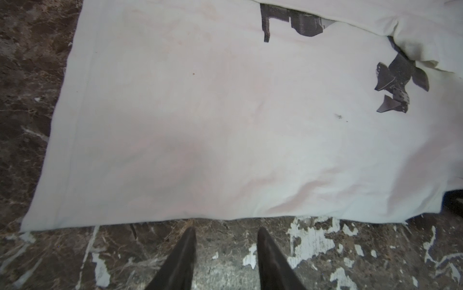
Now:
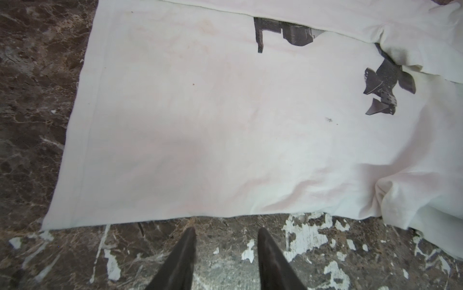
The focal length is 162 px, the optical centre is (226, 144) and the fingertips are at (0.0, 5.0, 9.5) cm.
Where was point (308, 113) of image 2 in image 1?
[316, 109]
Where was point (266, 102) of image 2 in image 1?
[271, 96]
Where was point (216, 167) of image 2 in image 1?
[216, 165]
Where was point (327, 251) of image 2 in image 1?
[334, 257]
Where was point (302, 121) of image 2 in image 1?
[309, 118]
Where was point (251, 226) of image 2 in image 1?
[253, 229]
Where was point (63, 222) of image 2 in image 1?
[46, 222]
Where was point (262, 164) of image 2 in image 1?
[266, 163]
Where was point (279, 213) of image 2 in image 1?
[283, 215]
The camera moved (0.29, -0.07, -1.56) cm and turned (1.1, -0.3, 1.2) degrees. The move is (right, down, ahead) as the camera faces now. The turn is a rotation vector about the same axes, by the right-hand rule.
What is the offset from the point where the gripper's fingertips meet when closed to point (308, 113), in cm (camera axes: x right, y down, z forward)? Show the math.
Same point in image 1: (316, 109)
Lens distortion: small
With the camera's turn undone = (316, 109) rotated by (-1.1, 0.3, -1.2) degrees = (316, 110)
Disparity in x = 316 - 308 = 8 px, too small to triangulate
Estimated depth ~ 22.2 cm
Right of the camera ~ 11.3 cm
Down from the camera ~ -3.9 cm
From the fingertips = (right, down, depth) - fingertips = (11.3, -3.9, 22.2) - (0.0, 5.0, 9.5) = (11.3, -8.9, 12.7) cm
Between the fingers? no
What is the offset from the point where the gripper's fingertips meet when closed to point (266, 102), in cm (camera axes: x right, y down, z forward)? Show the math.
Same point in image 1: (271, 96)
Lens distortion: small
With the camera's turn undone = (271, 96) rotated by (-1.1, 0.3, -1.2) degrees = (271, 98)
Disparity in x = 271 - 266 = 5 px, too small to triangulate
Estimated depth ~ 21.4 cm
Right of the camera ~ 5.2 cm
Down from the camera ~ -5.2 cm
From the fingertips = (right, down, depth) - fingertips = (5.2, -5.2, 21.4) - (0.0, 5.0, 9.5) = (5.2, -10.2, 11.9) cm
Between the fingers? no
